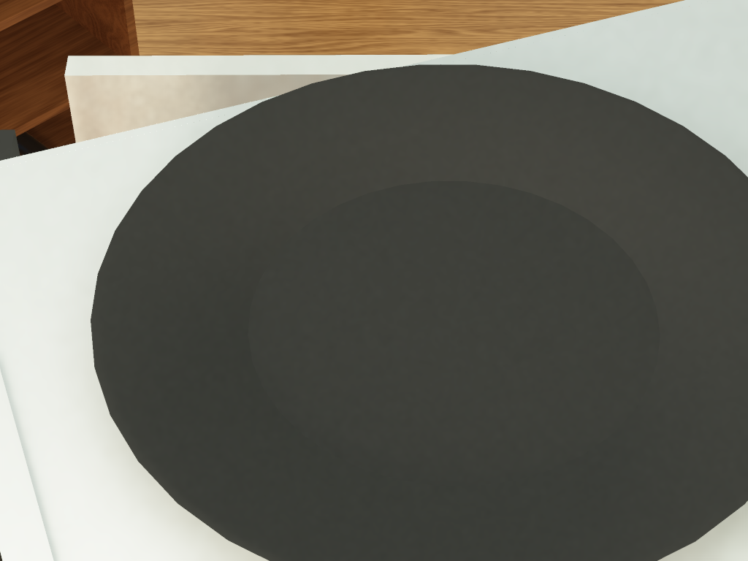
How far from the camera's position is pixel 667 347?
613mm

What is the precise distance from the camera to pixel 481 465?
0.58 m

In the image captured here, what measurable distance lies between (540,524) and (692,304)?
0.11 metres

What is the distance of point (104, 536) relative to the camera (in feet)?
1.86

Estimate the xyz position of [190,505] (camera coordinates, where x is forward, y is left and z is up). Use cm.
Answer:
(55.6, 5.6, -6.8)

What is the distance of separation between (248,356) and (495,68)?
16.0 centimetres

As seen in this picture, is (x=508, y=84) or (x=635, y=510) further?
(x=508, y=84)

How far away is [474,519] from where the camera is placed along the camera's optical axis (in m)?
0.56

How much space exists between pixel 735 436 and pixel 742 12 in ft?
0.76

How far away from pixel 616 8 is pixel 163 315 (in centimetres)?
223.4

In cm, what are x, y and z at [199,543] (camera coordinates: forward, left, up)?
(56.6, 5.4, -8.1)

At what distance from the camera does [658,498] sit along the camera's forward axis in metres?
0.56

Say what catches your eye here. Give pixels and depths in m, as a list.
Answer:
- plate (437,323): 0.623 m

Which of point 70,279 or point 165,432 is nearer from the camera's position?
point 165,432

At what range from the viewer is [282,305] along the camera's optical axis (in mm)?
629

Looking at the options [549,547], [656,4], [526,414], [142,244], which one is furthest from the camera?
[656,4]

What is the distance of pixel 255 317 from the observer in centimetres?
62.5

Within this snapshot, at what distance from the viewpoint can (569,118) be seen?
680mm
